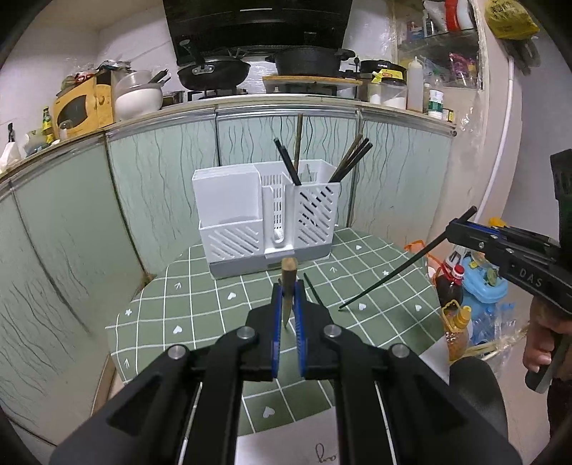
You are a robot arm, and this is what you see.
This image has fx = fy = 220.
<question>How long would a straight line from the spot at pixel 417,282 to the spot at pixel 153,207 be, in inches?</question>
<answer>roughly 33.7 inches</answer>
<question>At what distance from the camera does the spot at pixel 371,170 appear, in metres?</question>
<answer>roughly 0.689 metres</answer>
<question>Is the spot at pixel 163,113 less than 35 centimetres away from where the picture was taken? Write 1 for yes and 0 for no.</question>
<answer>0</answer>
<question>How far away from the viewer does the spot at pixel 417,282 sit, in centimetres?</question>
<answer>roughly 37.6 centimetres</answer>
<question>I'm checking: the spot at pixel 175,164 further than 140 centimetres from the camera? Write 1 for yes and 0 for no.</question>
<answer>0</answer>
